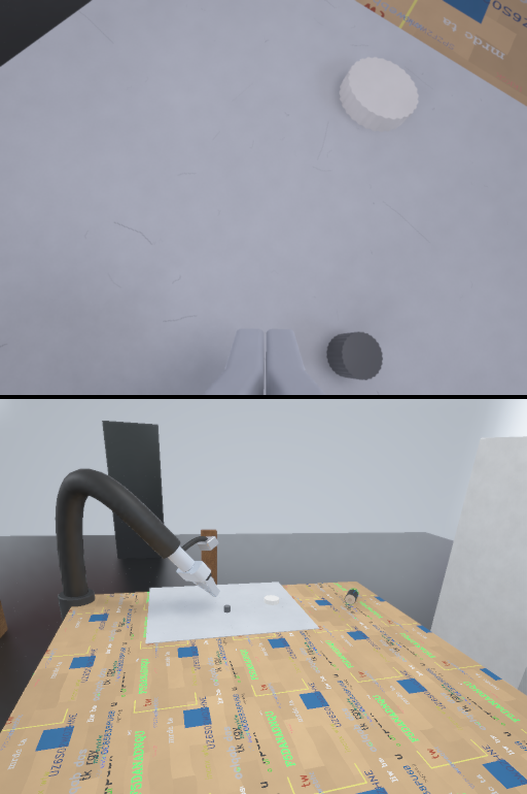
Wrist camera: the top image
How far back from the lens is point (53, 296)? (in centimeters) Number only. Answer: 14.1
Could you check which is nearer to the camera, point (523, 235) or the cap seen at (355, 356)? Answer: cap seen at (355, 356)
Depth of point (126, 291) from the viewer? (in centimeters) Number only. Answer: 14.7
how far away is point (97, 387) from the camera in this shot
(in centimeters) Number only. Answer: 13.2
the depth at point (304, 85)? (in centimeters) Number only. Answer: 21.2
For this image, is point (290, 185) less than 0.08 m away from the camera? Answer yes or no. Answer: No.
